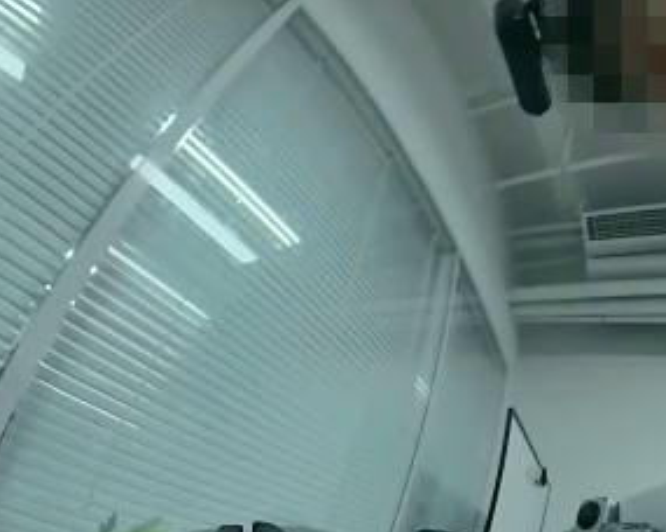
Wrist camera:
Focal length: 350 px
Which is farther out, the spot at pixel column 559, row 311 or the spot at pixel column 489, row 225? the spot at pixel column 559, row 311
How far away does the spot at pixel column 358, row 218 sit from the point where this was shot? 993 mm
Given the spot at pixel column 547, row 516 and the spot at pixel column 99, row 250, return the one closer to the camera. the spot at pixel column 99, row 250
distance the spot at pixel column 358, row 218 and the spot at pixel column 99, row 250 691 mm
